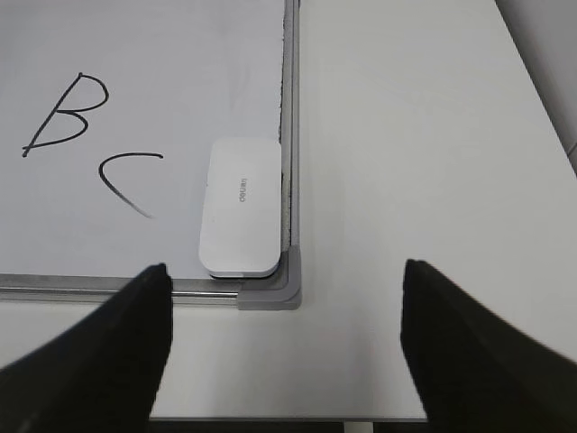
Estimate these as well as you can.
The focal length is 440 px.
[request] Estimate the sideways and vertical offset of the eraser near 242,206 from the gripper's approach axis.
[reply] In the gripper's own frame, pointing the fingers straight at the eraser near 242,206 calls for a shift of 3.2 centimetres left and 7.7 centimetres down.
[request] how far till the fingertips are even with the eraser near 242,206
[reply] Ignoring sideways offset, the eraser near 242,206 is ahead of the fingertips along the approach axis by 22.1 centimetres.
